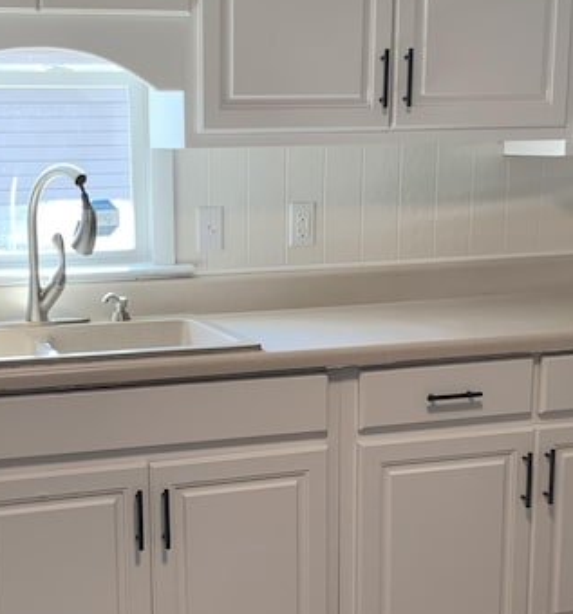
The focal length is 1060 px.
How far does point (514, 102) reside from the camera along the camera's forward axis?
262cm

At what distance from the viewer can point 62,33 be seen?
7.33ft

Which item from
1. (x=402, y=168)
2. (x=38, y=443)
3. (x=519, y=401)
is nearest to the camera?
(x=38, y=443)

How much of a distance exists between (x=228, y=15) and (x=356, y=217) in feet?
2.48

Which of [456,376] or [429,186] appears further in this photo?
[429,186]

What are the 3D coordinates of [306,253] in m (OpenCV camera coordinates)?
(0.05, -0.14, 2.85)

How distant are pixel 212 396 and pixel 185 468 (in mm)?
163

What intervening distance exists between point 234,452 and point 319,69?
2.91ft

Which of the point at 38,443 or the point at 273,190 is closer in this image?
the point at 38,443

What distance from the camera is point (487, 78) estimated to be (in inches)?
102

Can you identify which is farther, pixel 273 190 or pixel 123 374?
pixel 273 190

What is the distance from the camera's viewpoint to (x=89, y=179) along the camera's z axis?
2677 millimetres

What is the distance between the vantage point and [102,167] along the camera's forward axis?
268 centimetres

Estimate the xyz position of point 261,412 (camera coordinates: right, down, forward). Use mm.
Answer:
(-55, 225, 2266)

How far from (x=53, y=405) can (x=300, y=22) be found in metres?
1.02

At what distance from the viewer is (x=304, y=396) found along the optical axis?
7.53ft

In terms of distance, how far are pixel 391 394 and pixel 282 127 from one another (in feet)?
2.13

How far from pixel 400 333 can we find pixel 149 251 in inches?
27.9

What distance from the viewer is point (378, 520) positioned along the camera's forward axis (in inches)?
95.2

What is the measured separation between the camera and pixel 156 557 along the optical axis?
2236mm

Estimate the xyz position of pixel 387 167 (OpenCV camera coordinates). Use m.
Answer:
(0.27, -0.38, 2.91)

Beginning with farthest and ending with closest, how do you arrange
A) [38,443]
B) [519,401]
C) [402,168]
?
[402,168], [519,401], [38,443]

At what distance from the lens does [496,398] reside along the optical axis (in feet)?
8.08
